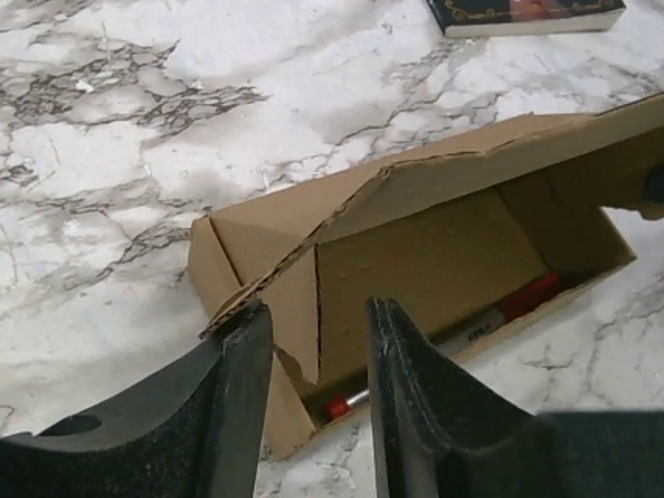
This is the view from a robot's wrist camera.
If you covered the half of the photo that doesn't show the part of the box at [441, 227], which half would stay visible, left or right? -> right
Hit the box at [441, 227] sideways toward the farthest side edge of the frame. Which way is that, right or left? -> left
